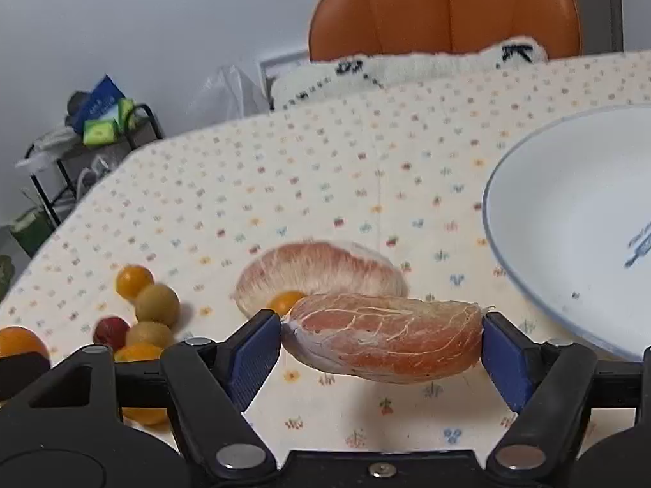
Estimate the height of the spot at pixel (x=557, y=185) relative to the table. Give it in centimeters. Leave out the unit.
1.9
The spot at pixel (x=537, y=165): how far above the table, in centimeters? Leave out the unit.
3.0
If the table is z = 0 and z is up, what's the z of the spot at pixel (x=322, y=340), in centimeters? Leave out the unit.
7.1
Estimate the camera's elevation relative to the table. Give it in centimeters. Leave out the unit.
16.6
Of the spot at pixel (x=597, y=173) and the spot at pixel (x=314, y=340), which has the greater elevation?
spot at pixel (x=314, y=340)
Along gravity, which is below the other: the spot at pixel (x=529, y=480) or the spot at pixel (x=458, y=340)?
spot at pixel (x=458, y=340)
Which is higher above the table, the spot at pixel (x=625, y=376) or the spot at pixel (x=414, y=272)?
spot at pixel (x=625, y=376)
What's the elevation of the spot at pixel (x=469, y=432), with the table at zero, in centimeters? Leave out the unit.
0.0
